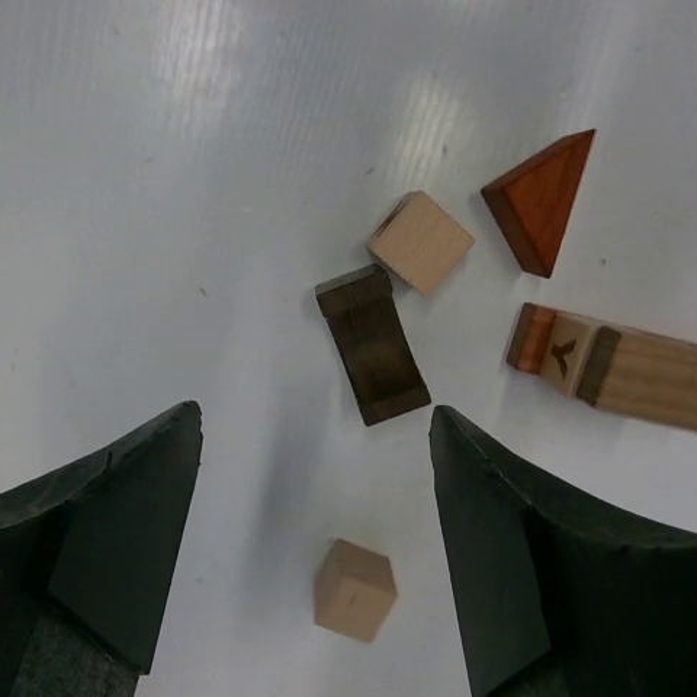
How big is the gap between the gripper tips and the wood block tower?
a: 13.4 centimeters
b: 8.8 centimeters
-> a: 13.4 centimeters
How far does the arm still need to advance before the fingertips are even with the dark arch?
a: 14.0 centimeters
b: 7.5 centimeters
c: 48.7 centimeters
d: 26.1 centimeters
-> b: 7.5 centimeters
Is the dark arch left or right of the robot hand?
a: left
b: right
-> b: right
